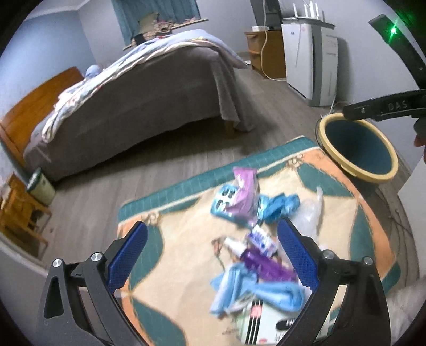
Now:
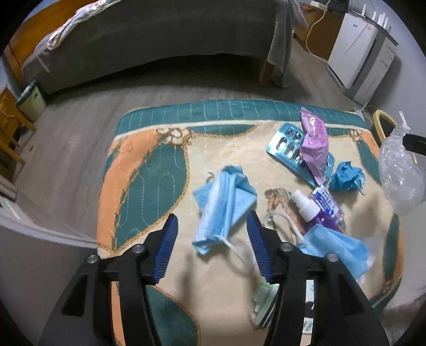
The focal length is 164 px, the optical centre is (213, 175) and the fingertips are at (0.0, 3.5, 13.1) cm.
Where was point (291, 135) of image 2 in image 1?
[227, 194]
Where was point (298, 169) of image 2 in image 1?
[234, 219]
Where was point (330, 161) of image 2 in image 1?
[264, 200]
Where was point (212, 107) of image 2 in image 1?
[171, 192]
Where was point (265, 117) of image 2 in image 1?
[206, 187]
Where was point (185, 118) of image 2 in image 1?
[156, 204]
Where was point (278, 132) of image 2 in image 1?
[216, 196]
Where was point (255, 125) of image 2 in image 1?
[200, 196]
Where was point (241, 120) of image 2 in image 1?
[190, 196]
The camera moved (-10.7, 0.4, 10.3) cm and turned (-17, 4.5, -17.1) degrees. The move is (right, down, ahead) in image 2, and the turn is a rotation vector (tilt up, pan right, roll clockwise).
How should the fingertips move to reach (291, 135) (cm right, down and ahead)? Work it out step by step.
In image 1: (227, 194)
Lens distortion: too large to triangulate
Depth by eye ≈ 20.7 cm
Right of the camera ≈ 10.9 cm
Down from the camera ≈ -5.7 cm
Offset = (right, down, depth) - fingertips = (10.9, -5.7, 20.7) - (0.0, 3.5, 13.1) = (10.9, -9.2, 7.6) cm
Between the fingers? no
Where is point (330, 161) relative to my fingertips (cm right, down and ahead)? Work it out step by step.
In image 1: (264, 200)
Lens distortion: too large to triangulate
Depth by eye ≈ 19.4 cm
Right of the camera ≈ 17.0 cm
Down from the camera ≈ -2.2 cm
Offset = (right, down, depth) - fingertips = (17.0, -2.2, 19.4) - (0.0, 3.5, 13.1) = (17.0, -5.7, 6.3) cm
Between the fingers? no
